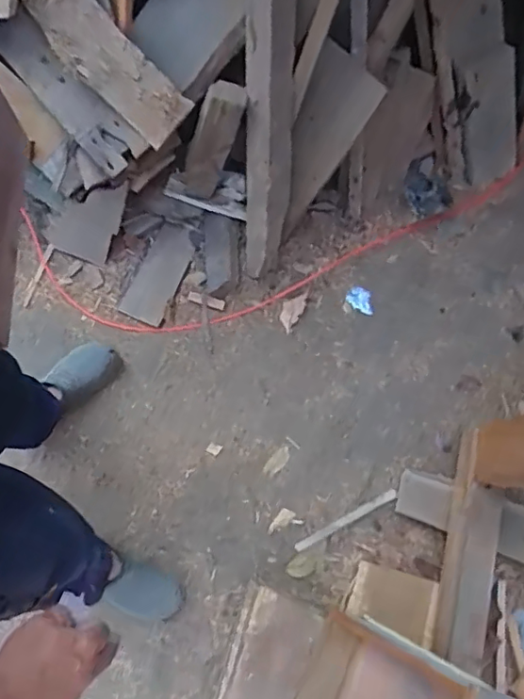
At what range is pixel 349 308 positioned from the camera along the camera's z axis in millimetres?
1381

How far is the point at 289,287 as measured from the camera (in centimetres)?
139.1

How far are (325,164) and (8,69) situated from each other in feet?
2.494

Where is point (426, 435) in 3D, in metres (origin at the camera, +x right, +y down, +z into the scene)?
(0.384, 0.201, 1.296)

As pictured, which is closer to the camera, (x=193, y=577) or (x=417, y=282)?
(x=193, y=577)

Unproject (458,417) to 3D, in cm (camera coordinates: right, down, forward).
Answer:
(46.5, 16.2, 131.3)

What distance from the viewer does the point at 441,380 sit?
1.340m

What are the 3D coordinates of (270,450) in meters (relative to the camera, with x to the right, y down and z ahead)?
(0.021, 0.237, 1.298)

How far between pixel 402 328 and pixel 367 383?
0.577 ft

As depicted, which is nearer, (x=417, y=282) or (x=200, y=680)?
(x=200, y=680)

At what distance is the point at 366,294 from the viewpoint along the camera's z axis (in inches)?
54.79

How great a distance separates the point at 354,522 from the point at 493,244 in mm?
785

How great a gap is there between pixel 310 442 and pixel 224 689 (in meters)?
0.545

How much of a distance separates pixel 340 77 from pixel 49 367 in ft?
3.066

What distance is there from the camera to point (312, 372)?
4.392ft

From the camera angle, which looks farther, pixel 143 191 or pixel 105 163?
pixel 143 191

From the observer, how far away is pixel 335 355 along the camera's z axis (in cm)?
134.9

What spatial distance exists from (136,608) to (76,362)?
22.24 inches

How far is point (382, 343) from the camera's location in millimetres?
1366

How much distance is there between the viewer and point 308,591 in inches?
48.88

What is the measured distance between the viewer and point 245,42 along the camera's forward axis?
1.167 meters
